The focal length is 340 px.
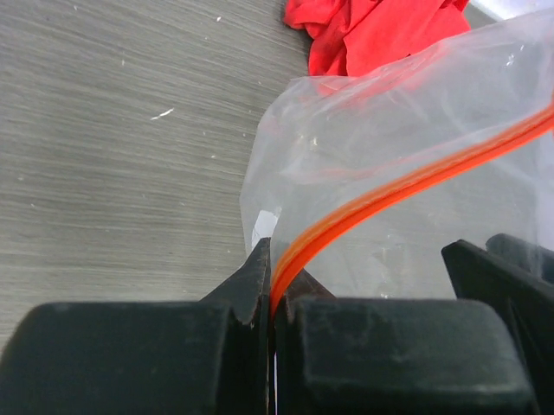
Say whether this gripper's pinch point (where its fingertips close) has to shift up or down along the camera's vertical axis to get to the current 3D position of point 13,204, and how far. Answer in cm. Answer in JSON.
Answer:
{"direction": "up", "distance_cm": 2.1}

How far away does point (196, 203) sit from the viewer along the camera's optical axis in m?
0.33

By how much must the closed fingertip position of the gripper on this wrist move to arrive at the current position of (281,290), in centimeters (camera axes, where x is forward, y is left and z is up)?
(-5.9, -0.3, -0.5)

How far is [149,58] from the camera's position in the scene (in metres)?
0.32

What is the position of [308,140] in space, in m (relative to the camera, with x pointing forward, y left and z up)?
(0.383, -0.035, 0.078)

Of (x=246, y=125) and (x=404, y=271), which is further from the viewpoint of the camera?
(x=404, y=271)

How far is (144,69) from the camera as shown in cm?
31.3

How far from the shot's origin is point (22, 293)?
0.853 ft

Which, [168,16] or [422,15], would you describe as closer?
[168,16]

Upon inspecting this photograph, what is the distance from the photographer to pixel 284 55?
0.39m

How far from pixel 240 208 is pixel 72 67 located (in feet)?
0.63

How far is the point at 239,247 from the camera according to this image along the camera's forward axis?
1.135 ft

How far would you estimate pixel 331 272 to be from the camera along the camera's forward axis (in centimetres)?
40.0

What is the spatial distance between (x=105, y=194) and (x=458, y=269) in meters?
0.27

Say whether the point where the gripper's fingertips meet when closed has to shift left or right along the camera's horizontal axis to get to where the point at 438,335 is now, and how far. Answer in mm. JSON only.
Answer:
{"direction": "right", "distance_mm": 18}

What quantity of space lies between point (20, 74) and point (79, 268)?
16.3 centimetres

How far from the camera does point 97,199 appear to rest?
11.35 inches

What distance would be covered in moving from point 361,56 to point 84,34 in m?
0.27

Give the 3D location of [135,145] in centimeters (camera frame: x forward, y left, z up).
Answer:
(30.6, 12.9, 5.8)

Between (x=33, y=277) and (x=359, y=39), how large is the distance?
37.3cm

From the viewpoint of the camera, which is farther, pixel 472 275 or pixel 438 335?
pixel 472 275

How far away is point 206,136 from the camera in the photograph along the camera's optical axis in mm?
337

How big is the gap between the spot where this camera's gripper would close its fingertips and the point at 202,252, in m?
0.19

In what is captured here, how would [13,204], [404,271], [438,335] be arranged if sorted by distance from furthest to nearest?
[404,271] → [13,204] → [438,335]

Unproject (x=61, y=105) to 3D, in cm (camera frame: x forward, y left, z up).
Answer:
(28.0, 18.1, 8.6)

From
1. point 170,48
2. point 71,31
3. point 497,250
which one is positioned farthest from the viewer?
point 170,48

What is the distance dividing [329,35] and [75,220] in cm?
30.8
